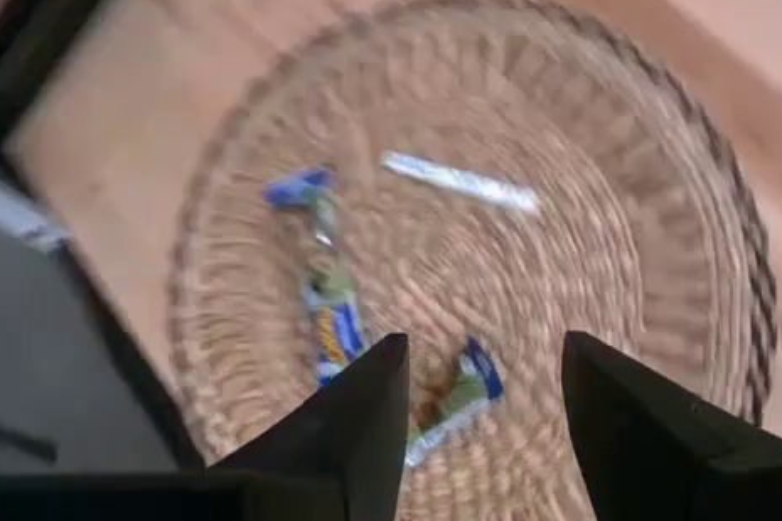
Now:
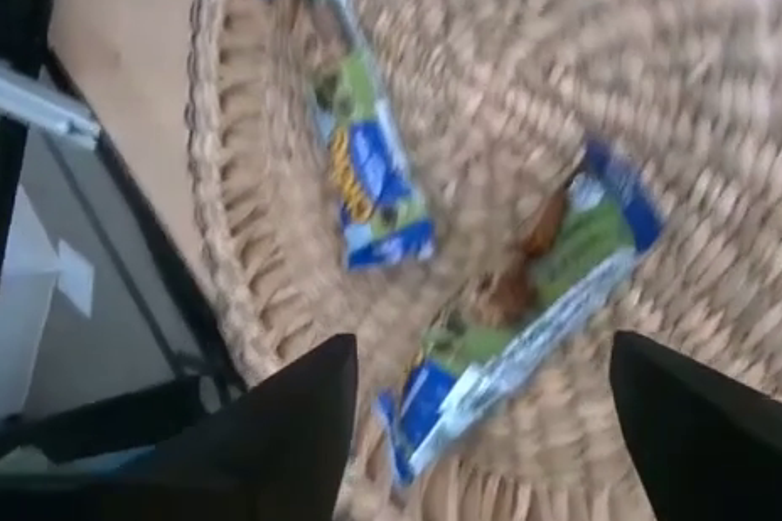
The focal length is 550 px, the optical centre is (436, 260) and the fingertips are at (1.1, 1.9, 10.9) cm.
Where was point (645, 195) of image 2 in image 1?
[495, 368]
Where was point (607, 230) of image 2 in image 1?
[475, 387]
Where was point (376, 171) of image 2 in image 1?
[346, 333]
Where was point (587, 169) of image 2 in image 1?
[467, 352]
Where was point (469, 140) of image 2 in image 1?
[403, 322]
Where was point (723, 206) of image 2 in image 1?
[529, 380]
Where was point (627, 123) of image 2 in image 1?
[488, 331]
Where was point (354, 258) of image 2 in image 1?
[325, 382]
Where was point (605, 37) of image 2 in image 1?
[481, 287]
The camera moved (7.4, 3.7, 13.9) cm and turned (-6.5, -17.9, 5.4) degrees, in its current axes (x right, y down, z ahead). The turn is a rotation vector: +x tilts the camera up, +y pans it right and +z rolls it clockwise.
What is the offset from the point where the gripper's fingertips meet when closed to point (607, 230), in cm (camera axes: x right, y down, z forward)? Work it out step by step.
In image 1: (475, 387)
Lens distortion: small
With the camera's turn undone = (475, 387) rotated by (6.5, 17.9, -5.4) degrees = (665, 317)
Shift in y = 317 - 230 = 87 px
Pixels from centre = 317 - 260 = 57 px
Depth = (focal length * move down - pixels from centre * move ahead) / shift = (550 * 3.7 - 57 * 13.9) / 87 = (2035 - 792.3) / 87 = 1242.7 / 87 = 14.3 cm
Right of the camera = (x - centre x) * depth / focal length = (607 - 436) * 14.3 / 550 = 4.4 cm
Down from the camera = (y - centre y) * depth / focal length = (230 - 260) * 14.3 / 550 = -0.8 cm
From the fingertips = (right, down, depth) - fingertips = (4.4, -0.8, 14.3) - (1.1, 1.9, 10.9) = (3.3, -2.7, 3.4) cm
Between the fingers? no
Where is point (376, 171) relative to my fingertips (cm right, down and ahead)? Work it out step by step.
In image 1: (346, 333)
Lens distortion: small
With the camera's turn undone = (346, 333) rotated by (6.5, 17.9, -5.4) degrees = (523, 270)
Shift in x = 523 - 376 = 147 px
Pixels from centre = 523 - 436 = 87 px
Depth = (focal length * move right - pixels from centre * move ahead) / shift = (550 * 7.4 - 87 * 13.9) / 147 = (4070 - 1209.3) / 147 = 2860.7 / 147 = 19.5 cm
Right of the camera = (x - centre x) * depth / focal length = (376 - 436) * 19.5 / 550 = -2.1 cm
Down from the camera = (y - centre y) * depth / focal length = (171 - 260) * 19.5 / 550 = -3.2 cm
From the fingertips = (right, down, depth) - fingertips = (-2.1, -3.2, 19.5) - (1.1, 1.9, 10.9) = (-3.2, -5.1, 8.6) cm
Between the fingers? no
